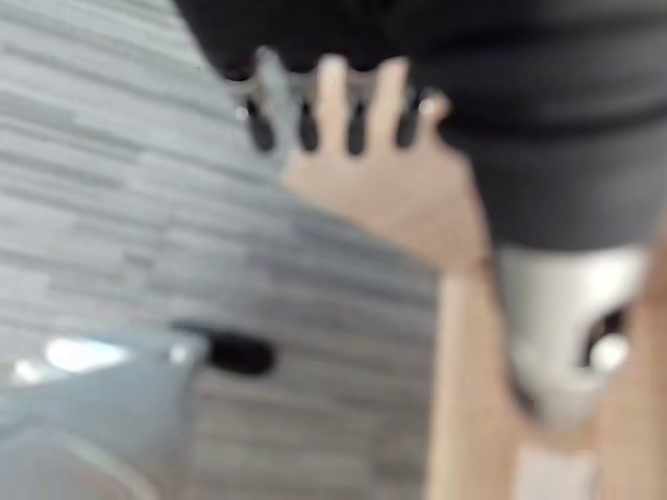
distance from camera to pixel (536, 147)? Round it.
About 7 cm
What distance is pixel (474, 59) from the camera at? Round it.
About 6 cm
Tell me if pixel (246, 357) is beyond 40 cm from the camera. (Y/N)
Y
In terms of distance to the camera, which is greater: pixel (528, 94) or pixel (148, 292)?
Pixel (148, 292)
